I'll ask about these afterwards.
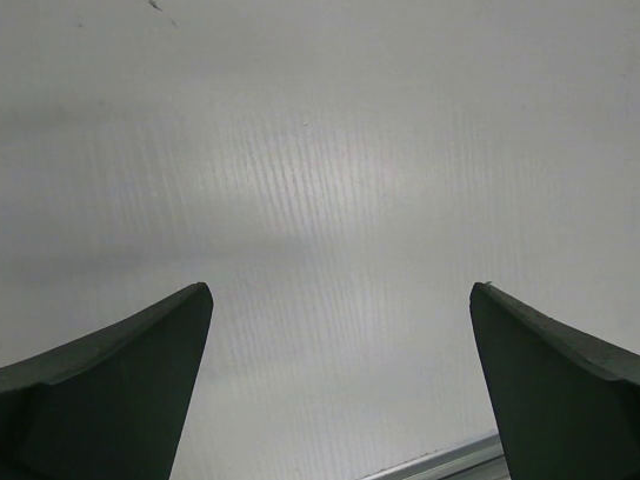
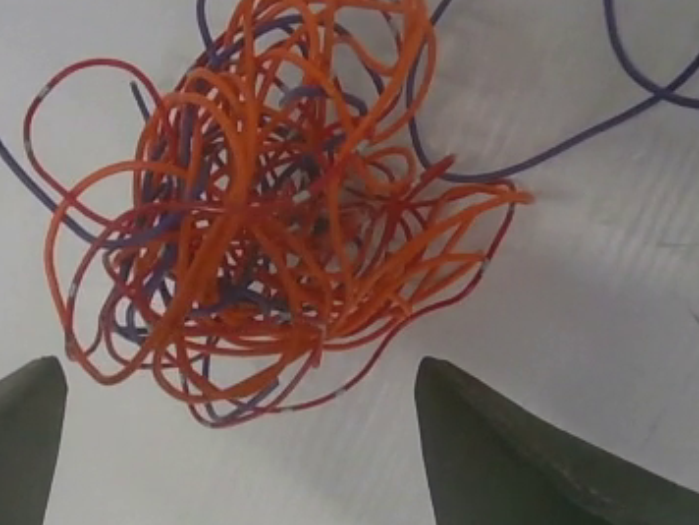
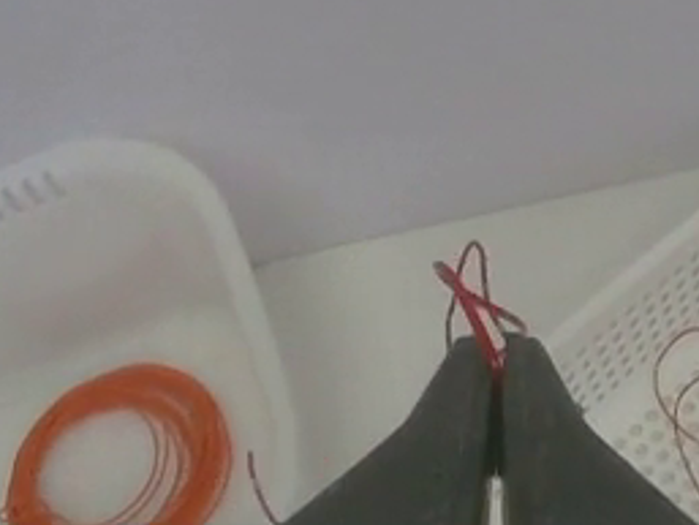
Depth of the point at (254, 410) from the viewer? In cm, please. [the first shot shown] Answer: about 25.0 cm
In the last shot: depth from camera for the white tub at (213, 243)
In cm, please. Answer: about 56.0 cm
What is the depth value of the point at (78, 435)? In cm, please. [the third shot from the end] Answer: about 7.9 cm
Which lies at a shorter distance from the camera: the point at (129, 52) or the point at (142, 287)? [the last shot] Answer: the point at (129, 52)
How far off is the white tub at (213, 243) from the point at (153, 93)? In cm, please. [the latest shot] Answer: about 8.7 cm
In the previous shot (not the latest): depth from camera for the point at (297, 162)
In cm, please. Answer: about 17.3 cm
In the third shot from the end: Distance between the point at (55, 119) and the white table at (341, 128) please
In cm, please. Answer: about 13.3 cm
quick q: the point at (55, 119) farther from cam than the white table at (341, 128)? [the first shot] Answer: no
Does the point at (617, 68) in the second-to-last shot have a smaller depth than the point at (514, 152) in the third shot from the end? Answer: yes
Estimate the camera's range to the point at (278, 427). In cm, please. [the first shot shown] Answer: about 25.6 cm
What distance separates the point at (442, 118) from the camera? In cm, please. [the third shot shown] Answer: about 60.9 cm
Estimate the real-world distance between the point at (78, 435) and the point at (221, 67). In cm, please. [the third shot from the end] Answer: about 18.4 cm
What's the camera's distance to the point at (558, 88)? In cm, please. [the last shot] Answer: about 59.3 cm
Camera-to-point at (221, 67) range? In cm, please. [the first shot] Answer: about 22.3 cm
